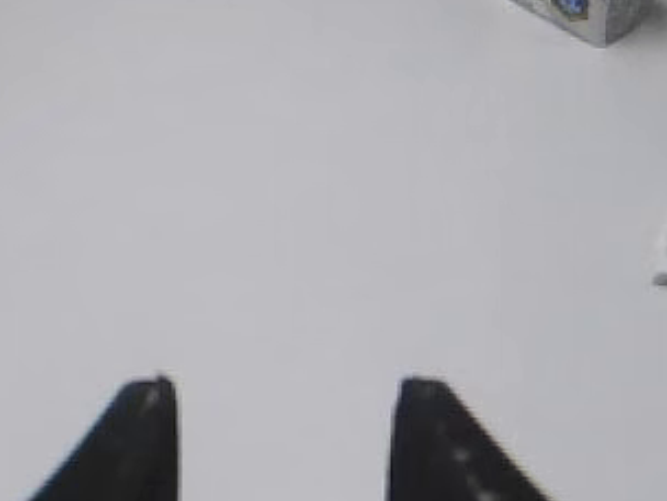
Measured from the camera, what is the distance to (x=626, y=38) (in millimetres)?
505

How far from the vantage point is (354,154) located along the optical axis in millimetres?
476

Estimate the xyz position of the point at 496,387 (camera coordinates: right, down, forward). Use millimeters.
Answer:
(58, 48, 395)

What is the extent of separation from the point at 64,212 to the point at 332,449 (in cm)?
17.0

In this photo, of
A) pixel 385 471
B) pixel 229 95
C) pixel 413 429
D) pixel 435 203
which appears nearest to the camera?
pixel 413 429

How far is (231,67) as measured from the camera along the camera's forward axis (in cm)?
52.2

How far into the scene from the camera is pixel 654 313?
1.342 ft

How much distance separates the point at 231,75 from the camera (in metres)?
0.52

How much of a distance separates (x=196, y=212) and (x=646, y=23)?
0.751 ft

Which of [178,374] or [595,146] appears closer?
[178,374]

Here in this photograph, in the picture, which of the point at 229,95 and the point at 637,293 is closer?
the point at 637,293

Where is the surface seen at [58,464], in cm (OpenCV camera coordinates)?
(-10.0, 7.7, 39.2)

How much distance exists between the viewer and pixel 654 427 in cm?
38.1

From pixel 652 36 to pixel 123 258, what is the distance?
0.26 metres

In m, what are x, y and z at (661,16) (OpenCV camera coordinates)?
(0.153, -0.110, 0.513)

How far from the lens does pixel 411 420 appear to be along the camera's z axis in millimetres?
108

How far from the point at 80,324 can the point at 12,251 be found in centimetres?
5.5

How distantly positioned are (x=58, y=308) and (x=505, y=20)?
0.25 m

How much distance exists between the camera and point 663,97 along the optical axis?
1.574 ft

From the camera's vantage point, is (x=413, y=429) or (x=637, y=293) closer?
(x=413, y=429)

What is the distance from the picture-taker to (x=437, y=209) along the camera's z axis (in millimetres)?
452

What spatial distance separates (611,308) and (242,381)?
0.14m

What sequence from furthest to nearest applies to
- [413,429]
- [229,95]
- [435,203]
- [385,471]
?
[229,95] > [435,203] > [385,471] > [413,429]
